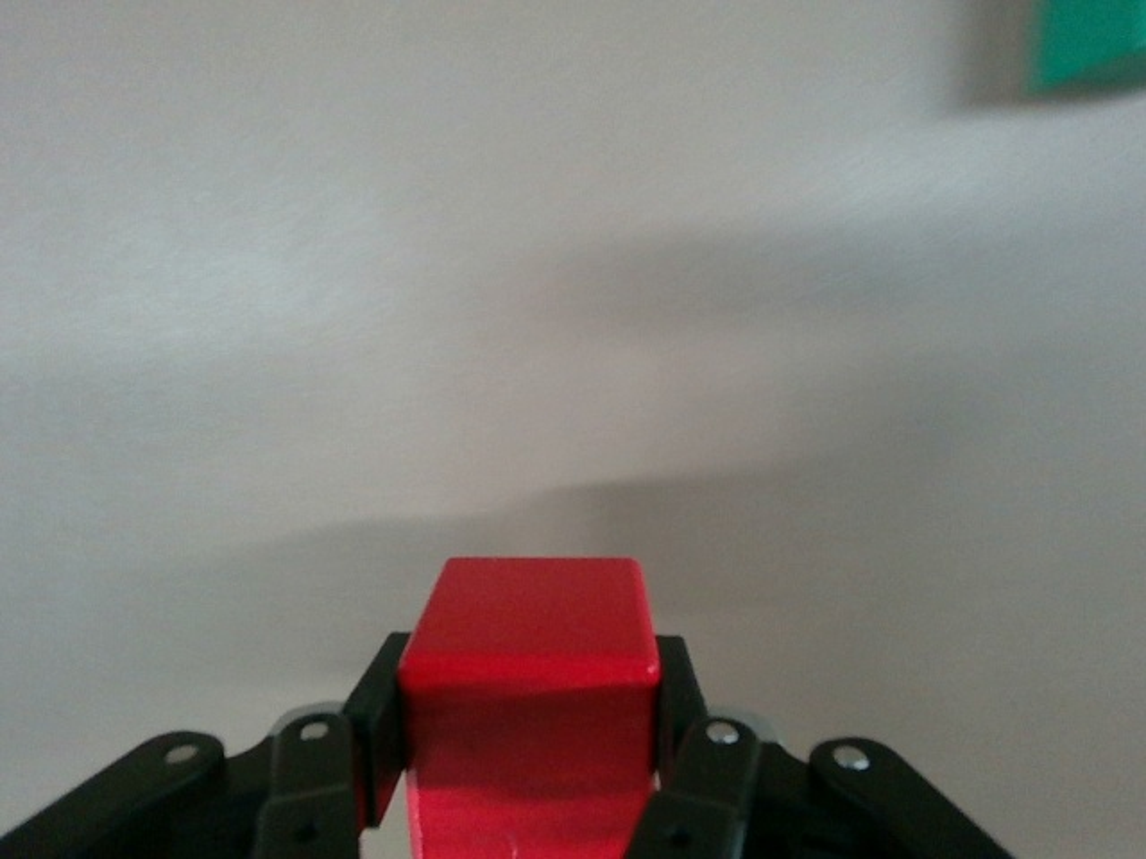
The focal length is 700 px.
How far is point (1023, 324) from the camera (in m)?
0.24
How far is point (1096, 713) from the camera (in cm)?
27.5
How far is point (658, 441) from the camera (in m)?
0.25
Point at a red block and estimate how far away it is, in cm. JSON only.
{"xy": [530, 666], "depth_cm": 13.1}
